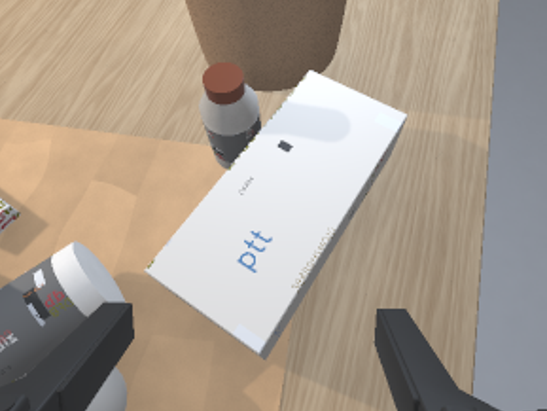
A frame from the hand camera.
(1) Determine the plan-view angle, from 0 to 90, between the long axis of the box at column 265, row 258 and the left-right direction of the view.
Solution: approximately 56 deg
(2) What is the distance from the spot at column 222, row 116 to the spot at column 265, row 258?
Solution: approximately 4.4 in
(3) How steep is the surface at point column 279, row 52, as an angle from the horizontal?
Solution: approximately 87 deg
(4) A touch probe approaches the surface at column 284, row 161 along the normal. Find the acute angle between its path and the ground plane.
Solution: approximately 90 deg
